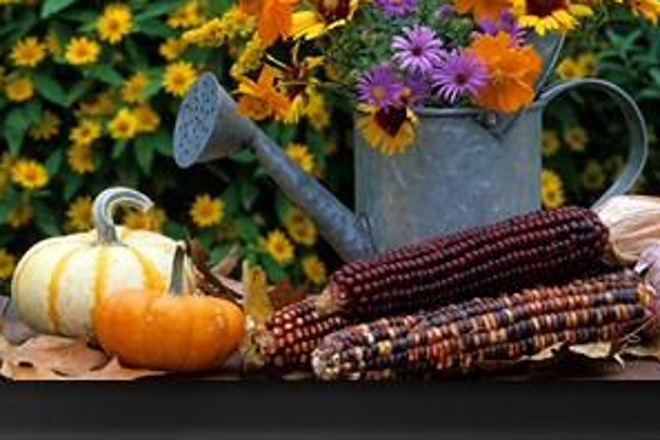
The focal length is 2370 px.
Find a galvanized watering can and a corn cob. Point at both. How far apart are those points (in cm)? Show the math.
Galvanized watering can: at (414, 176), depth ≈ 136.0 cm
Corn cob: at (485, 330), depth ≈ 125.5 cm
Offset across the image ≈ 8.3 cm
Depth offset = 136.0 − 125.5 = 10.5 cm
Distance = √(offset across the image² + depth offset²) = √(8.3² + 10.5²) = 13.4 cm
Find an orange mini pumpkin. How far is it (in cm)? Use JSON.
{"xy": [167, 327], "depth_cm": 127.9}
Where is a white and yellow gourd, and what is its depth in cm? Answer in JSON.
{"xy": [92, 270], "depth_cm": 135.1}
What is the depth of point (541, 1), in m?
1.33
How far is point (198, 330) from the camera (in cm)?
127.8
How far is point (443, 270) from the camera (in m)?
1.27
